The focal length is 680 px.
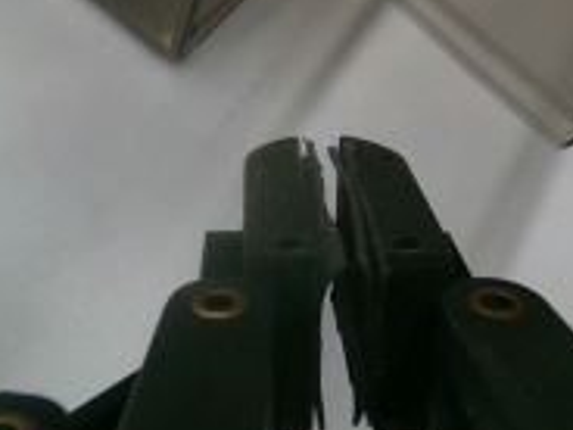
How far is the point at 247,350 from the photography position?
0.07 m

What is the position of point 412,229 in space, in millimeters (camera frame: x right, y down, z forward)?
(15, 2, 84)

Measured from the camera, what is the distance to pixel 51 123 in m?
0.17

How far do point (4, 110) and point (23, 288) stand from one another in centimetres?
4.4

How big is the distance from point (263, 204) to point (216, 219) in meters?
0.08

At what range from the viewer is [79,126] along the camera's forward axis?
6.56 inches

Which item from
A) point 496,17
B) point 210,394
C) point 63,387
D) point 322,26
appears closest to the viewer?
point 210,394

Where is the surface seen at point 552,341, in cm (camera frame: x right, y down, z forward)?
(2.6, 1.2, 6.8)

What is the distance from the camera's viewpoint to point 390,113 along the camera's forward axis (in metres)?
0.20

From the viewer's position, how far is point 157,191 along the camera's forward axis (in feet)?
0.55

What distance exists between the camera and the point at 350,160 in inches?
4.17

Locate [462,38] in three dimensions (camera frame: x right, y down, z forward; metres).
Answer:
(0.033, -0.033, 0.125)

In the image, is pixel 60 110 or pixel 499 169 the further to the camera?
pixel 499 169

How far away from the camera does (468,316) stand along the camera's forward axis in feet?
0.24

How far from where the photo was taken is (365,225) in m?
0.09

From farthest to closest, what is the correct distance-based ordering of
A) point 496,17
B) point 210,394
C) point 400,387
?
point 496,17
point 400,387
point 210,394

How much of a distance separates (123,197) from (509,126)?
11.9 cm

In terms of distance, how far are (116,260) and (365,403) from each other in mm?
90

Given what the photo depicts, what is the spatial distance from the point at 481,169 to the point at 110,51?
0.365ft

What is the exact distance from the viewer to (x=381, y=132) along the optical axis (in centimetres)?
19.4

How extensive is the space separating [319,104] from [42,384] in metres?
0.10

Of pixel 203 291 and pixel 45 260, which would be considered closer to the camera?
pixel 203 291

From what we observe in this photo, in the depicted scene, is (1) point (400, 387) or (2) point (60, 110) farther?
(2) point (60, 110)
